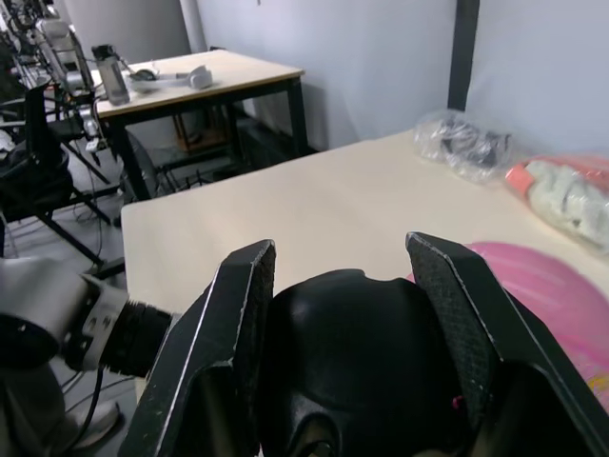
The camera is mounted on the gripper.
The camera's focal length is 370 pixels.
- Range to the surface at <224, 284>, in cm? Digits only.
= 7.2
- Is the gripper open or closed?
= Open.
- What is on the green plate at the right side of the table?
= The plate-like object is pink, not green.
- Depth to the surface at <496, 183>, please. Measure in cm. Digits only.
= 69.6
- Would the bottle at <112, 73> be more than 210cm from the camera in this shot? Yes or no?
= no
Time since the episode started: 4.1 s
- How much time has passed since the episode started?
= 4.1 s
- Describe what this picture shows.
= A black gripper hovers over a pale table with a pink round item and plastic-wrapped things on its right side, while another desk holding a bottle and headphones stands in the background.
